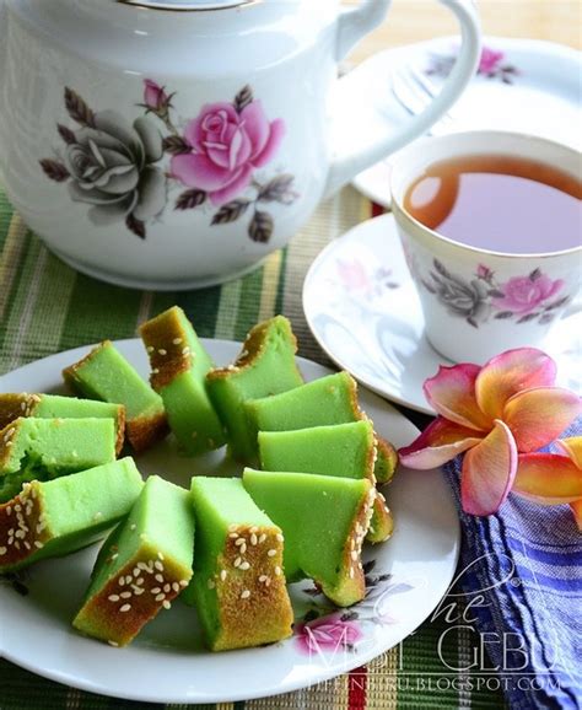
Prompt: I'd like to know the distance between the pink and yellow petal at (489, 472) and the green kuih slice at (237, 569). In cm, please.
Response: ~8.8cm

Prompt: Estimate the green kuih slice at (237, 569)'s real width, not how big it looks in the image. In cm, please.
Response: ~2.5cm

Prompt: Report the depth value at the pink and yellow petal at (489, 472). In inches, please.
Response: ~20.2in

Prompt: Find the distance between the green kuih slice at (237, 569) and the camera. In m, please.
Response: ~0.472m

